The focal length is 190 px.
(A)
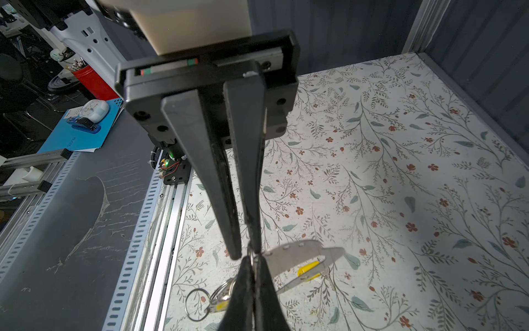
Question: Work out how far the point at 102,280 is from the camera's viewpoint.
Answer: 404 millimetres

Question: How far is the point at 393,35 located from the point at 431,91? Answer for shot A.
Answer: 244 millimetres

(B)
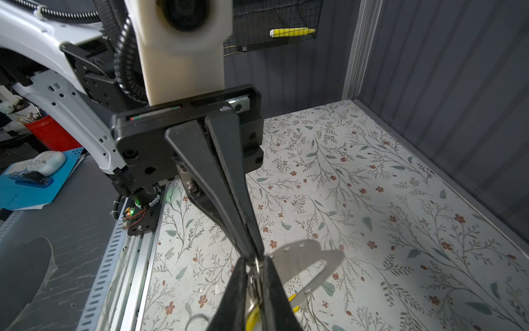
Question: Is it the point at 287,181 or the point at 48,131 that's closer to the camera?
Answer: the point at 287,181

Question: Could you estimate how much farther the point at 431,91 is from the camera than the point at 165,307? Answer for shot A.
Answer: 143 millimetres

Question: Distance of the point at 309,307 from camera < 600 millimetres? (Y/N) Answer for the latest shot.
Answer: Y

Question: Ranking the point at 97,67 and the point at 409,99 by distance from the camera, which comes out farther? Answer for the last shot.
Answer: the point at 409,99

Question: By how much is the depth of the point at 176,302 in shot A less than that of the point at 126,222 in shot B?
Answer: 132 millimetres

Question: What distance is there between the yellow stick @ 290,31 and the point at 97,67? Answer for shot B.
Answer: 434 millimetres

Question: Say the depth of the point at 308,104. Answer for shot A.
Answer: 565 millimetres

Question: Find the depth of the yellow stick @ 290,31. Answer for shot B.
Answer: 469 millimetres

